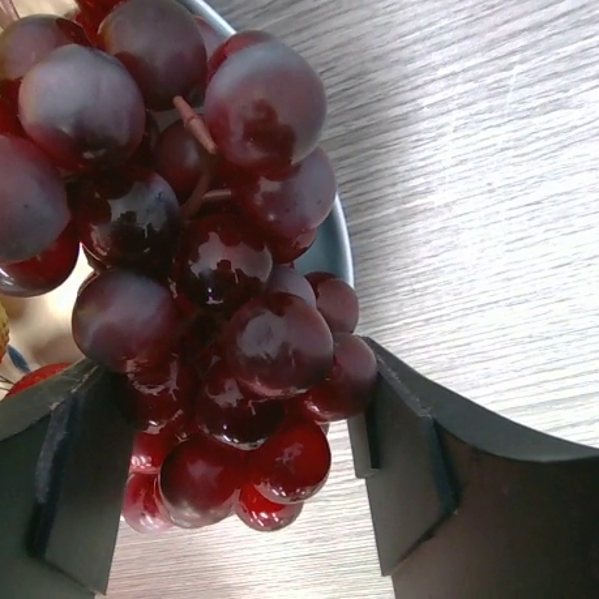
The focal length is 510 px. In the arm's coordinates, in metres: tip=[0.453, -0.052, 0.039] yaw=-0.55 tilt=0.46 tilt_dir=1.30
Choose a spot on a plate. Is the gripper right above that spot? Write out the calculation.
Plate: at (333, 252)
Going straight down, the gripper lands at: (246, 346)
Error right in the image ≈ 0.023 m
Error up in the image ≈ 0.029 m
Image right, in the arm's axes = (cos(yaw), sin(yaw)) = (cos(-0.55), sin(-0.55)) = (0.853, -0.523)
Image up, in the arm's axes = (-sin(yaw), cos(yaw)) = (0.523, 0.853)
Move = error right · image right + error up · image up = 0.023 · (0.853, -0.523) + 0.029 · (0.523, 0.853) = (0.035, 0.013) m
Target = tip + move = (0.453, -0.052) + (0.035, 0.013) = (0.488, -0.039) m
Length of the move = √(0.035² + 0.013²) = 0.037 m
Lined up (within 0.02 m)? 0.037 ≥ 0.02, so no
